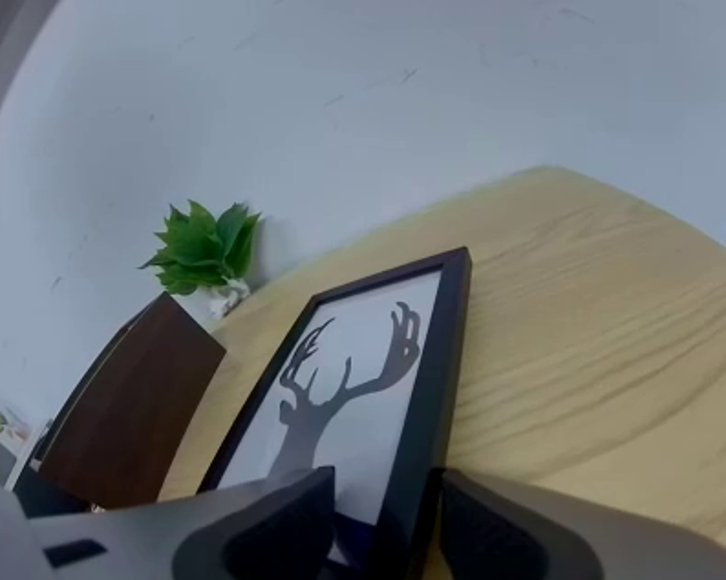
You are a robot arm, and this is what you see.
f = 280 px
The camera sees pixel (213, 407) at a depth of 231 mm.
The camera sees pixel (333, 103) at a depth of 313 mm.
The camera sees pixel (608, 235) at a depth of 166 mm.
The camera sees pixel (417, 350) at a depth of 132 mm.
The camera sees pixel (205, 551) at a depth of 34 mm.
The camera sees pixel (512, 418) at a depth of 104 mm.
